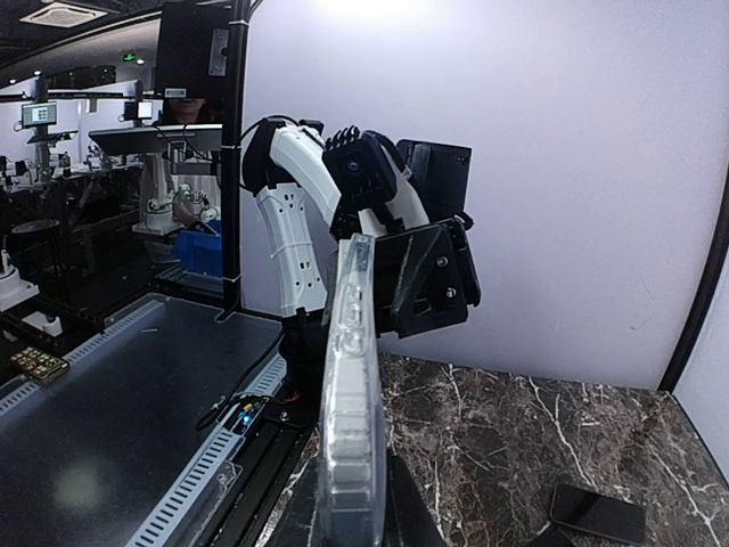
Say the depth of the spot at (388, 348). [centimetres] 78.0 centimetres.
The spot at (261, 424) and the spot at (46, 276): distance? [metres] 3.039 metres.
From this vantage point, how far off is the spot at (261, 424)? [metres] 0.530 metres.
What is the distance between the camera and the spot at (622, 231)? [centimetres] 61.7 centimetres.
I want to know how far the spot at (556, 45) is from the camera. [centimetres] 53.7 centimetres.
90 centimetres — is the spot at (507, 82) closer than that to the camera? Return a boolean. True
